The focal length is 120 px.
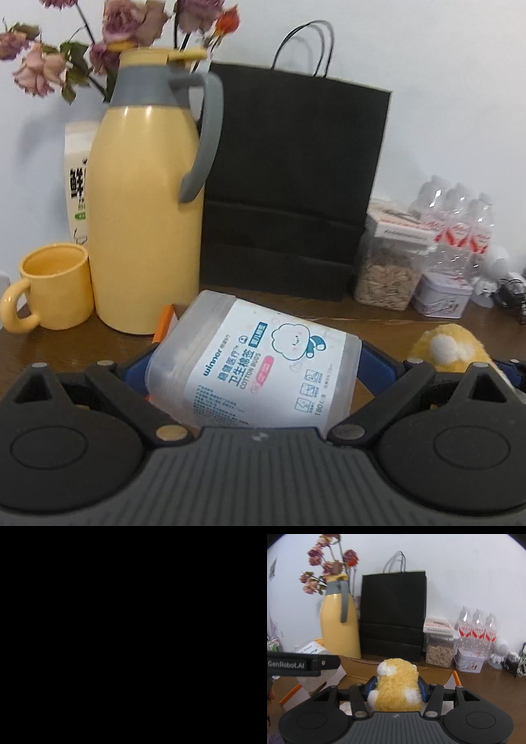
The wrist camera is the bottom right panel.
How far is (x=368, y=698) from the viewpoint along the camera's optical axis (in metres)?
0.09

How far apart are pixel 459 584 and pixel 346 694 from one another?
1.712 feet

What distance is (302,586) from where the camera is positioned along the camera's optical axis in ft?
2.02

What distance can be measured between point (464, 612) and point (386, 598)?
0.31m

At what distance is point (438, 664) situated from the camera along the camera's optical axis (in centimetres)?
41.4

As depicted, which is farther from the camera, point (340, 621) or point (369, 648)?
point (369, 648)

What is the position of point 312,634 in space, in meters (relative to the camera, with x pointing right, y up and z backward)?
(-0.640, 0.123, -0.751)

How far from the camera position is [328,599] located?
1.031 ft

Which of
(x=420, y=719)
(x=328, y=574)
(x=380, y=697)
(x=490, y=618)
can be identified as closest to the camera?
(x=420, y=719)

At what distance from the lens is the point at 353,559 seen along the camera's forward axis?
0.27 m

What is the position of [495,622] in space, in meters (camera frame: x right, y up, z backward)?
(0.408, 0.116, -0.365)

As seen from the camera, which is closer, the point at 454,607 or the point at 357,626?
the point at 357,626

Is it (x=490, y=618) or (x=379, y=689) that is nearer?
(x=379, y=689)

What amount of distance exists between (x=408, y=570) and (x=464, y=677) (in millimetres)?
472

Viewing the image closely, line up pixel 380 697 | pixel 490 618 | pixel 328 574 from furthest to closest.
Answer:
pixel 490 618, pixel 328 574, pixel 380 697

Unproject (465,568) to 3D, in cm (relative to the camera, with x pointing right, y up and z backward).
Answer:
(28.4, 33.9, -34.9)

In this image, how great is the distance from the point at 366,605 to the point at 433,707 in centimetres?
44.9

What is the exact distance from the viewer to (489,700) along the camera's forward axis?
24.2 cm

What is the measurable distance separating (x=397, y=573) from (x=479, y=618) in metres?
0.36

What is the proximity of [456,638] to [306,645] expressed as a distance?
39.2 cm

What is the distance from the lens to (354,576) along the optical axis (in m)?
0.50

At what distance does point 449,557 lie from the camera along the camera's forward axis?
352mm

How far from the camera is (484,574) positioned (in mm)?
326
